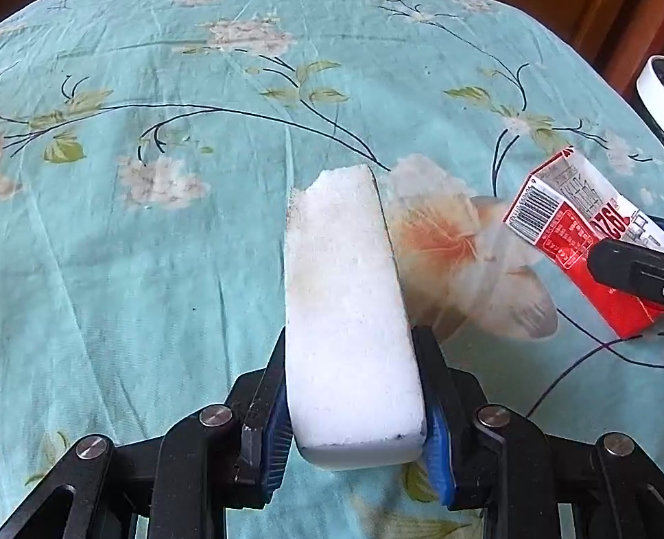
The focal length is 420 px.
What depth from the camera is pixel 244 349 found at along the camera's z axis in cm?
14.2

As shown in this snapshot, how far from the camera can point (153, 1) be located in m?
0.27

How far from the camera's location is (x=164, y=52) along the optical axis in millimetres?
233

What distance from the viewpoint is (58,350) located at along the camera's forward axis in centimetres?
12.9

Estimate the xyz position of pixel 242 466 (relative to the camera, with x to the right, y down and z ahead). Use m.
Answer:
(-0.017, 0.038, 0.074)

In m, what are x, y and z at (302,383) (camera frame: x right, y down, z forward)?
(-0.006, 0.025, 0.089)

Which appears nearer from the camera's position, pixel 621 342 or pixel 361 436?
pixel 361 436

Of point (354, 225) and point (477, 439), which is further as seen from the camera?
point (354, 225)

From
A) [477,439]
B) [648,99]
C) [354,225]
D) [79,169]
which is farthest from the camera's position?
[648,99]

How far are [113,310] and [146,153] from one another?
83mm

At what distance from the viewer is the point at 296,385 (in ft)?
0.29

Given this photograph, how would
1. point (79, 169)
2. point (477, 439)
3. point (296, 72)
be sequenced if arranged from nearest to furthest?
1. point (477, 439)
2. point (79, 169)
3. point (296, 72)

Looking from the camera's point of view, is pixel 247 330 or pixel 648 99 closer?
pixel 247 330

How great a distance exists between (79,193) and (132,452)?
138mm

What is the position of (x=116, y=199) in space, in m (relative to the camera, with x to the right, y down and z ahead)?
(-0.095, -0.029, 0.168)

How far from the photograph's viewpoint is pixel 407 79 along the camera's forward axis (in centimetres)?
24.3

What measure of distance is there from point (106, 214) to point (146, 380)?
0.08m

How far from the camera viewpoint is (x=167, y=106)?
205 millimetres

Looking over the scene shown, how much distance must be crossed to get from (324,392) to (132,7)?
33.8cm

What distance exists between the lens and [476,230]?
0.18 m

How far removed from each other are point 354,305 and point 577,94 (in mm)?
295

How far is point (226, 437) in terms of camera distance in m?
0.08

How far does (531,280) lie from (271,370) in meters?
0.13
